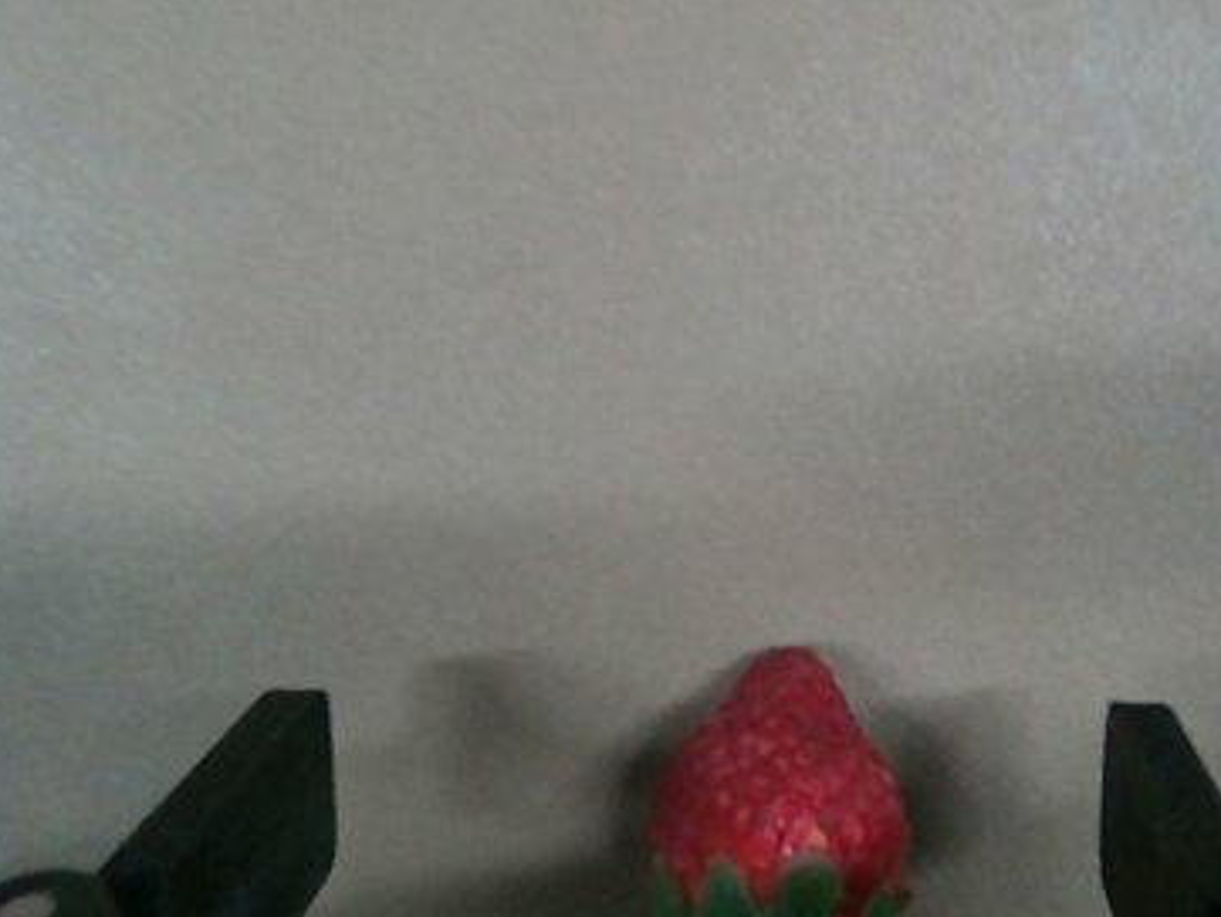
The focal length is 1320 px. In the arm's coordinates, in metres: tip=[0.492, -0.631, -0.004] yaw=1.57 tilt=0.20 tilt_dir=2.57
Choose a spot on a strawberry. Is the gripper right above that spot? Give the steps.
Strawberry: pixel (779, 834)
Going straight down, the gripper lands at: (719, 777)
Offset right in the image ≈ 0.005 m
Offset up in the image ≈ 0.001 m
Image right, in the arm's axes = (cos(yaw), sin(yaw)) = (cos(1.57), sin(1.57)) = (0.001, 1.000)
Image up, in the arm's axes = (-sin(yaw), cos(yaw)) = (-1.000, 0.001)
Move = offset right * image right + offset up * image up = 0.005 * (0.001, 1.000) + 0.001 * (-1.000, 0.001) = (-0.001, 0.005) m
New position = tip + move = (0.492, -0.631) + (-0.001, 0.005) = (0.491, -0.626) m
Distance to move = sqrt((-0.001)^2 + 0.005^2) = 0.005 m
Lined up (within 0.02 m)? 0.005 < 0.02, so yes
